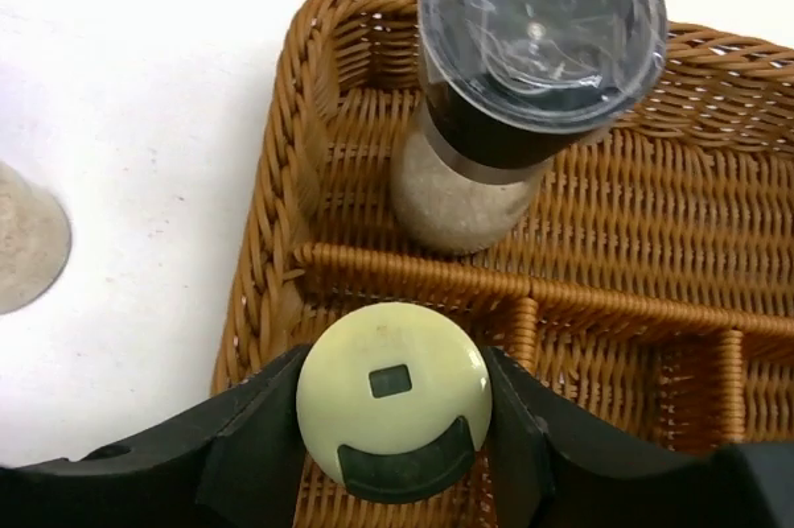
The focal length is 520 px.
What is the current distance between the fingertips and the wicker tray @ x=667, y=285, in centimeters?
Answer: 17.3
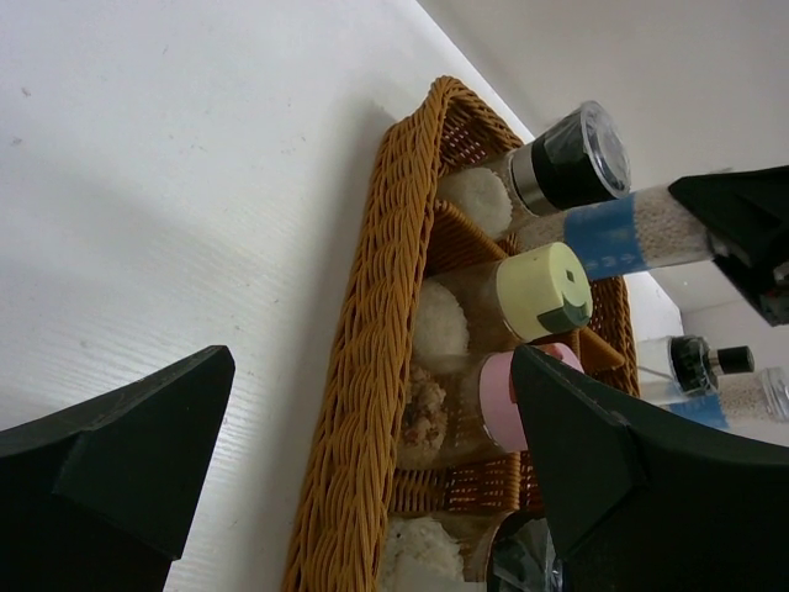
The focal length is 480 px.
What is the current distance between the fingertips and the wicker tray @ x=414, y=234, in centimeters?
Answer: 12.1
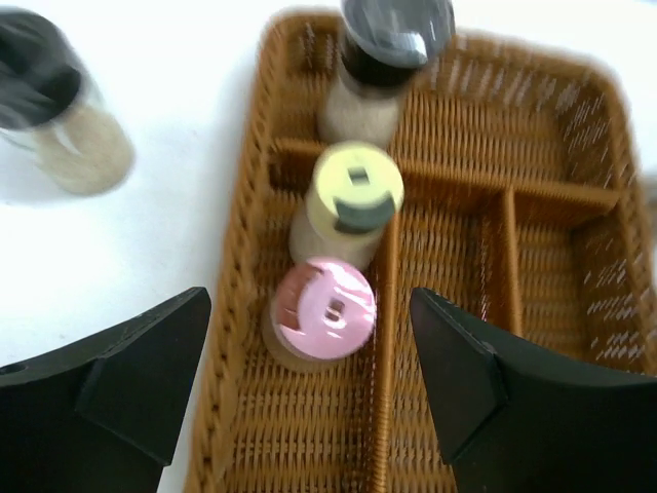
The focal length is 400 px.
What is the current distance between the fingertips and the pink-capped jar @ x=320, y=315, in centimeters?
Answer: 3.6
